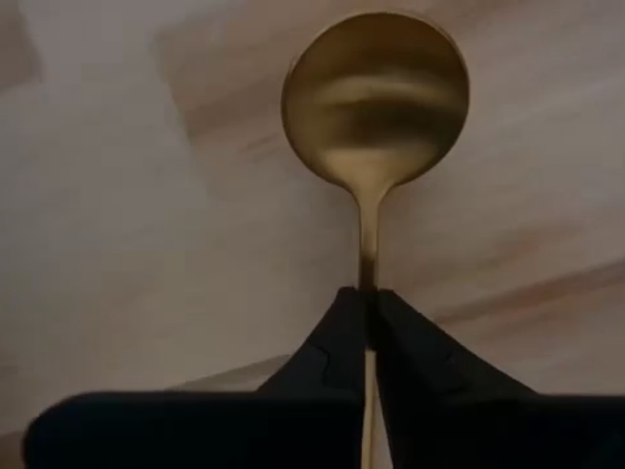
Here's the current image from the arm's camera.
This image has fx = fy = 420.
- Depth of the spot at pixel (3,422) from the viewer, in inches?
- 5.2 in, roughly.
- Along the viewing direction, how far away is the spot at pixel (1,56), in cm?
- Roughly 11.1 cm.
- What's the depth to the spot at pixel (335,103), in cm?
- I'd estimate 9.1 cm.
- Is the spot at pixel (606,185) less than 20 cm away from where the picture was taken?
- yes
